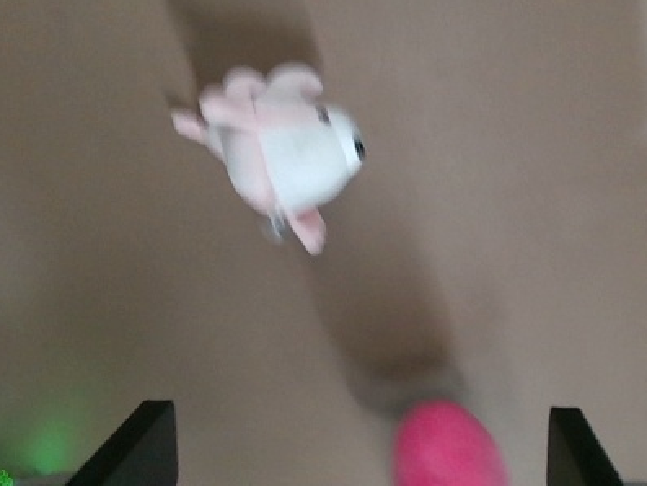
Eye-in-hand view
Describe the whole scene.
A gripper with two dark fingers is looking down at a plain brownish surface. A pink and white plush toy is in the upper part of the view, and a bright pink rounded object is at the bottom edge between the fingers. Shadows fall across the surface, and there is a green glow in the lower left corner.
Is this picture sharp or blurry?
The picture is blurry, with soft edges on the objects.
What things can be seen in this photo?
A pink and white plush toy, a bright pink rounded object, two dark gripper fingers and a bit of green at the lower left can be seen on or over a brownish surface.
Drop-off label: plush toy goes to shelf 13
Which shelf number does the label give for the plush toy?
The label gives shelf 13 for the plush toy.
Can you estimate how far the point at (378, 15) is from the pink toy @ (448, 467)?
47.9 centimeters
